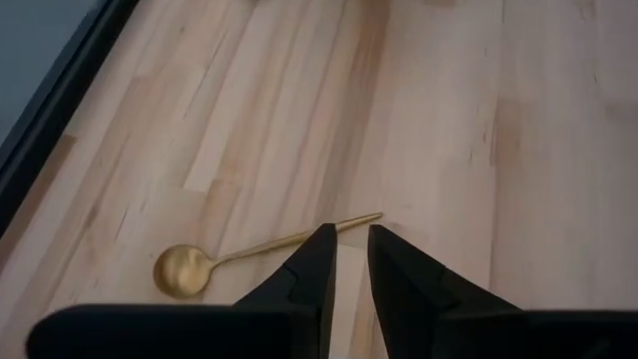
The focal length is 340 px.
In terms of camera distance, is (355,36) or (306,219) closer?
(306,219)

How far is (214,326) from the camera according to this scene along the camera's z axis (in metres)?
0.034

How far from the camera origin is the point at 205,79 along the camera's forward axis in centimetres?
33.4

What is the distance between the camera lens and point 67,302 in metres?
0.259

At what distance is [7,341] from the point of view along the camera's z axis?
0.250 meters

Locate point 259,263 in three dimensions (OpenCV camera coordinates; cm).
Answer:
(-4.6, 6.5, 26.4)

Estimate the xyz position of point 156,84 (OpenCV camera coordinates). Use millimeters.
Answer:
(-159, -92, 335)

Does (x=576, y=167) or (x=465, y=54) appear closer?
(x=576, y=167)

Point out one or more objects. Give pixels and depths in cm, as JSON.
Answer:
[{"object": "gold spoon", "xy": [262, 247], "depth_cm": 26.8}]

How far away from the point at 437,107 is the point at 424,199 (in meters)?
0.091

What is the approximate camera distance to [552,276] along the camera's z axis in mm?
249

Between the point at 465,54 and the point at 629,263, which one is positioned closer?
the point at 629,263

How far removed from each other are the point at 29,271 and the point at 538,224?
40.4 cm

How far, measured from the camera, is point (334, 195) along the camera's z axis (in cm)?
28.3

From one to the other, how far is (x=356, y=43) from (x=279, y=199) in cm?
17.8

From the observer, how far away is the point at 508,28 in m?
0.340

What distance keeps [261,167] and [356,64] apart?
138mm

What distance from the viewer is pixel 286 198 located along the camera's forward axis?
28.4 cm
